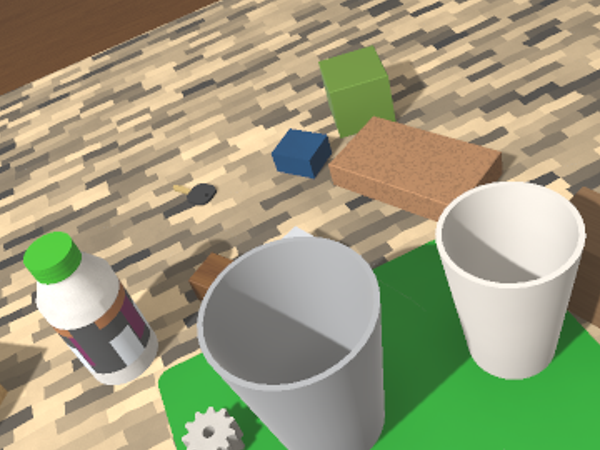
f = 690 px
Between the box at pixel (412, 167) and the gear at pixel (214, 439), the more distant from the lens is the box.
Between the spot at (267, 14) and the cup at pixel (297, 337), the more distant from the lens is the spot at (267, 14).
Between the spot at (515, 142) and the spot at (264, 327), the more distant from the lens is the spot at (515, 142).
